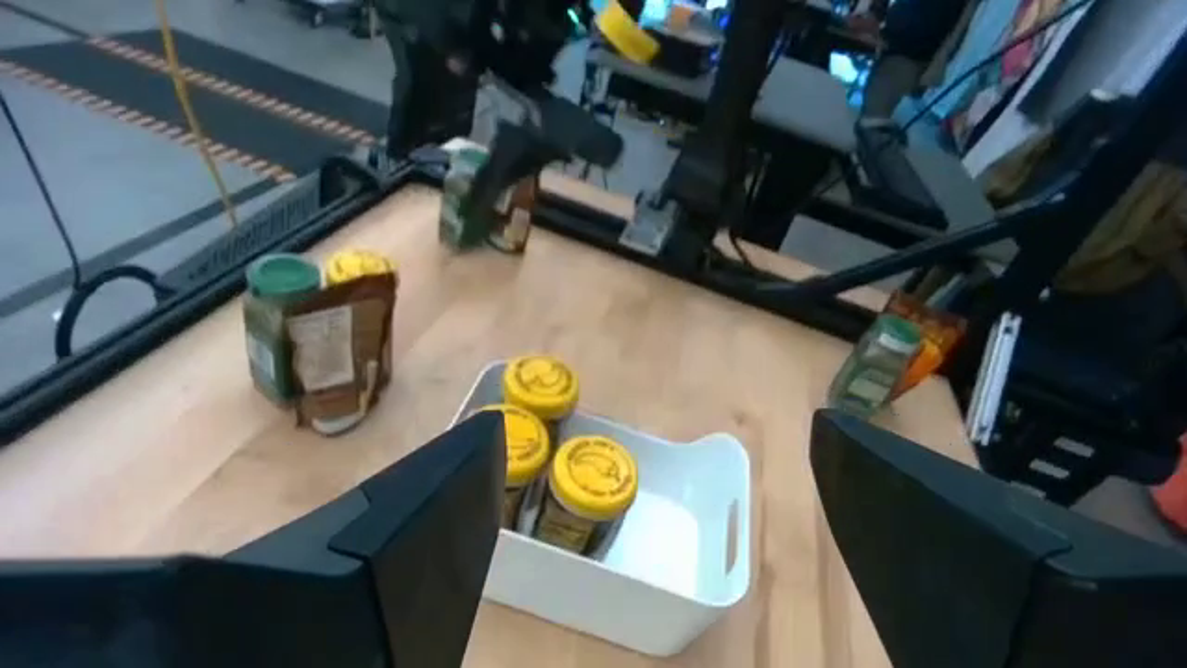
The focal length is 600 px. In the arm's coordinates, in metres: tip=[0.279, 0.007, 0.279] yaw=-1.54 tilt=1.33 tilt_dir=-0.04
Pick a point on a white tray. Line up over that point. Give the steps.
White tray: at (644, 596)
Where the gripper would land: below the image
Gap right in the image ≈ 0.074 m
Gap up in the image ≈ 0.112 m
Image right, in the arm's axes = (cos(yaw), sin(yaw)) = (cos(-1.54), sin(-1.54)) = (0.031, -1.000)
Image up, in the arm's axes = (-sin(yaw), cos(yaw)) = (1.000, 0.031)
Move = gap right * image right + gap up * image up = 0.074 * (0.031, -1.000) + 0.112 * (1.000, 0.031) = (0.114, -0.071) m
Target = tip + move = (0.279, 0.007) + (0.114, -0.071) = (0.393, -0.064) m
Distance to move = sqrt(0.114^2 + (-0.071)^2) = 0.134 m
Lined up already (within 0.02 m)? 0.134 >= 0.02, so no
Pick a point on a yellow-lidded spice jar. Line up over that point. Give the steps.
Yellow-lidded spice jar: at (590, 494)
Where the gripper would land: below the image
Gap right in the image ≈ 0.031 m
Gap up in the image ≈ 0.137 m
Image right, in the arm's axes = (cos(yaw), sin(yaw)) = (cos(-1.54), sin(-1.54)) = (0.031, -1.000)
Image up, in the arm's axes = (-sin(yaw), cos(yaw)) = (1.000, 0.031)
Move = gap right * image right + gap up * image up = 0.031 * (0.031, -1.000) + 0.137 * (1.000, 0.031) = (0.138, -0.027) m
Target = tip + move = (0.279, 0.007) + (0.138, -0.027) = (0.417, -0.020) m
Distance to move = sqrt(0.138^2 + (-0.027)^2) = 0.141 m
Lined up already (within 0.02 m)? 0.141 >= 0.02, so no
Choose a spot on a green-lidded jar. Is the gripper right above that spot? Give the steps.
Green-lidded jar: at (282, 275)
Where the gripper would land: below the image
Gap right in the image ≈ -0.184 m
Gap up in the image ≈ 0.273 m
Image right, in the arm's axes = (cos(yaw), sin(yaw)) = (cos(-1.54), sin(-1.54)) = (0.031, -1.000)
Image up, in the arm's axes = (-sin(yaw), cos(yaw)) = (1.000, 0.031)
Move = gap right * image right + gap up * image up = -0.184 * (0.031, -1.000) + 0.273 * (1.000, 0.031) = (0.267, 0.192) m
Target = tip + move = (0.279, 0.007) + (0.267, 0.192) = (0.546, 0.199) m
Distance to move = sqrt(0.267^2 + 0.192^2) = 0.329 m
Lined up (within 0.02 m)? 0.329 >= 0.02, so no
